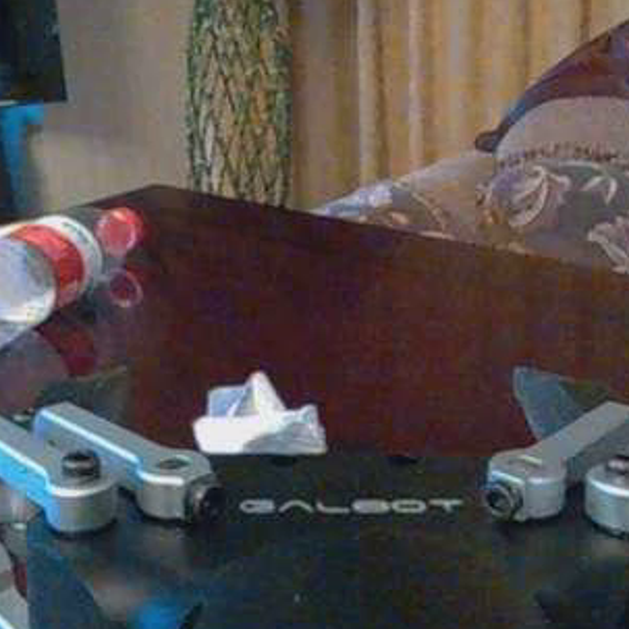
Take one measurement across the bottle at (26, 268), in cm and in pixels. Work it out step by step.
Physical size ≈ 5.4 cm
Opposite edges: (9, 234), (49, 314)
Size in pixels = √((49 − 9)² + (314 − 234)²) = 89 px
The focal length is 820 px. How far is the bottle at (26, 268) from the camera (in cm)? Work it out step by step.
Distance from the camera = focal length × physical size / size in pixels = 820 × 5.4 / 89 = 49.8 cm
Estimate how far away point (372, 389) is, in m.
0.415
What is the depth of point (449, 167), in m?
1.766
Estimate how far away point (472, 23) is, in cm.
242.7
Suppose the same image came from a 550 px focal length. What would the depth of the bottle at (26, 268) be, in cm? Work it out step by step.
Distance from the camera = focal length × physical size / size in pixels = 550 × 5.4 / 89 = 33.4 cm
